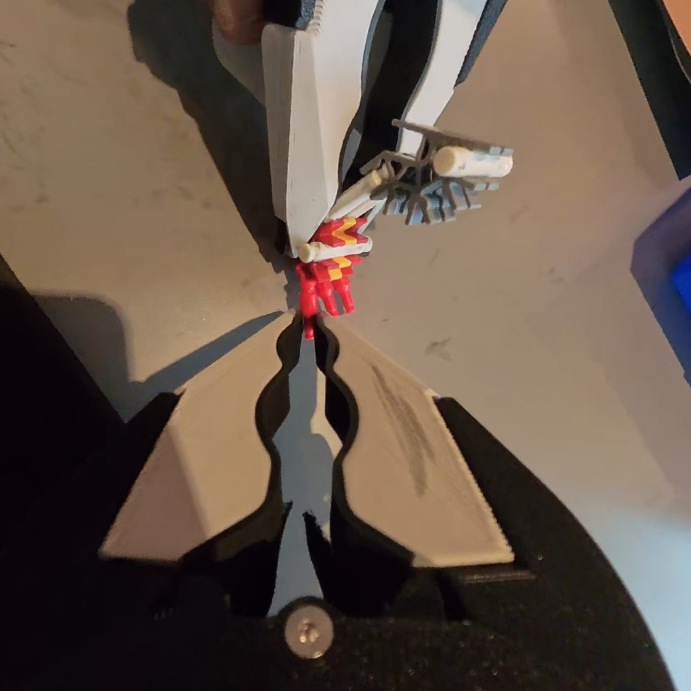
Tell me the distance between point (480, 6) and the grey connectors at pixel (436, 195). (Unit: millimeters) 64
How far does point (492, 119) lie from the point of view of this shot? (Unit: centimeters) 20.5
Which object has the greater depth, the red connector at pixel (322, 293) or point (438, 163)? red connector at pixel (322, 293)
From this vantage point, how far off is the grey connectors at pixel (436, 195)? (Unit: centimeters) 11.7
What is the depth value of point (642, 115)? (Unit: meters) 0.245
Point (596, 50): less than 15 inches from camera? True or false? true
